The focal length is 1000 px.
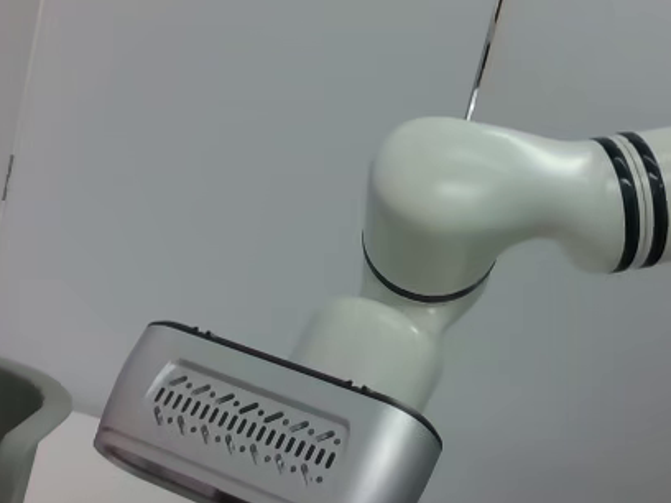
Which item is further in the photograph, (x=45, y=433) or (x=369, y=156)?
(x=369, y=156)

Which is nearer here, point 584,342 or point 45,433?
point 45,433

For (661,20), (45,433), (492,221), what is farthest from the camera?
(661,20)

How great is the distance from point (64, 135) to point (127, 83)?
2.92 inches

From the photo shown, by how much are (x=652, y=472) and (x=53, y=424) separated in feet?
2.126

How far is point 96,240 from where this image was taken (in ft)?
2.921

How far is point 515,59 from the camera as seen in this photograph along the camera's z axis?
0.831 metres

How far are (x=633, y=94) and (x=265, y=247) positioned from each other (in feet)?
1.083

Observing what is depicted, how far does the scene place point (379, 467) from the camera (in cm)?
35.6

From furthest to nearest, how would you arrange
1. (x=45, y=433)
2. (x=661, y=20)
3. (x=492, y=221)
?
1. (x=661, y=20)
2. (x=492, y=221)
3. (x=45, y=433)

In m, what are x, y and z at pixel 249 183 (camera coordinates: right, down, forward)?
(-0.075, -0.059, 0.868)

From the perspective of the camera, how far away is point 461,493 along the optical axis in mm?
868

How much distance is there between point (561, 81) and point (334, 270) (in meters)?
0.245

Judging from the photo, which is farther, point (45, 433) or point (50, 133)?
point (50, 133)

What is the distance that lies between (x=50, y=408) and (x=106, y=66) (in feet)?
1.953

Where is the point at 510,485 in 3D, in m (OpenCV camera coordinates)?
(0.150, 0.201, 0.862)

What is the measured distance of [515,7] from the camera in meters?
0.828

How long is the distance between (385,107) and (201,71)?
0.163 metres

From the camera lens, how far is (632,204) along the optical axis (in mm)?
416

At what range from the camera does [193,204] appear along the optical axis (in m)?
0.876

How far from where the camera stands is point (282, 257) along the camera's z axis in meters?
0.870

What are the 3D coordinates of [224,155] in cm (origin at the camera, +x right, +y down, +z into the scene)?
(-9.7, -8.4, 86.8)

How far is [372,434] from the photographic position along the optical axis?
360mm
